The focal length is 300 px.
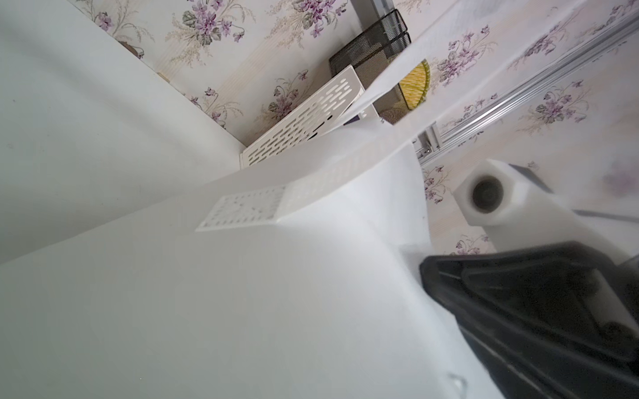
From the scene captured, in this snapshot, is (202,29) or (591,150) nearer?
(202,29)

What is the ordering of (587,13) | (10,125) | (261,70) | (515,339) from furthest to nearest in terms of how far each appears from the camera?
(587,13) > (261,70) > (10,125) > (515,339)

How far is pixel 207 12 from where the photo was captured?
522 mm

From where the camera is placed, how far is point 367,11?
61.5cm

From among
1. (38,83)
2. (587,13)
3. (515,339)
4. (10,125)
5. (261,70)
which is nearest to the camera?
(515,339)

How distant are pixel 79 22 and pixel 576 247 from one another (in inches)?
22.83

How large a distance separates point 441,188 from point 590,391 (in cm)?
91.1

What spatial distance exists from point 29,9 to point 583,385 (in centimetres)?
55.6

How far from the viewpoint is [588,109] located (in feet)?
2.775

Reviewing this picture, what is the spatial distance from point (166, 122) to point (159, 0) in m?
0.186

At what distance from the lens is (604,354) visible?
96 mm

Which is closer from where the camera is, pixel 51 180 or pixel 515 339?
pixel 515 339

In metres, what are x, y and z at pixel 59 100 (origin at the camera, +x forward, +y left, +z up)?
(0.314, 0.286, 0.102)

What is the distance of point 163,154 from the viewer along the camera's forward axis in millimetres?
419

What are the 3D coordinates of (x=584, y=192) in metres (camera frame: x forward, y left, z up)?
(0.788, -0.648, 0.013)

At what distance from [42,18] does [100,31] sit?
3.49 inches

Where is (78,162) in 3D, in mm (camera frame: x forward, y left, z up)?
(294, 249, 35)

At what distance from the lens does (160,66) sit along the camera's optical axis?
21.46 inches

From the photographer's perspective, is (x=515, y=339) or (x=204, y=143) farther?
(x=204, y=143)

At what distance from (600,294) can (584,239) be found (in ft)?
0.159

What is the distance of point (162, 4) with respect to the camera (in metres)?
0.487

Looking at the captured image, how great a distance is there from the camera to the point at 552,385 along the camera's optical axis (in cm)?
9.3

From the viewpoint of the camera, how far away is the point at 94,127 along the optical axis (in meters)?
0.337
